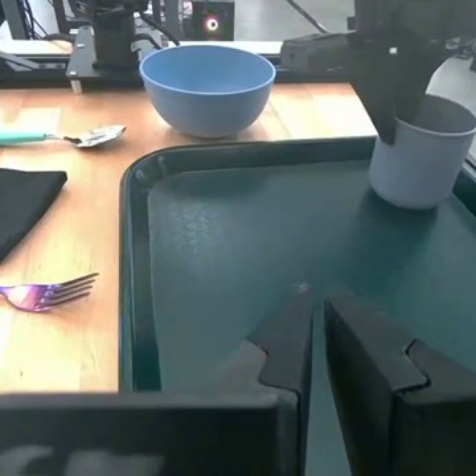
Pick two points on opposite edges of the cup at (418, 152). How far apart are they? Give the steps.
Physical size ≈ 11.4 cm
Opposite edges: (396, 205), (443, 97)
Size in the image = √((443 - 396)² + (205 - 97)²) = 118 px
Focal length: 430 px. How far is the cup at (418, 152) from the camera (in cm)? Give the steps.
Distance = focal length × physical size / size in the image = 430 × 11.4 / 118 = 41.5 cm
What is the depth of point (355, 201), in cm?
42.6
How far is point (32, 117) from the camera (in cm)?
50.0
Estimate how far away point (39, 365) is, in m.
0.266
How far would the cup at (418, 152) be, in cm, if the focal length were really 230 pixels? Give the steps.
Distance = focal length × physical size / size in the image = 230 × 11.4 / 118 = 22.2 cm
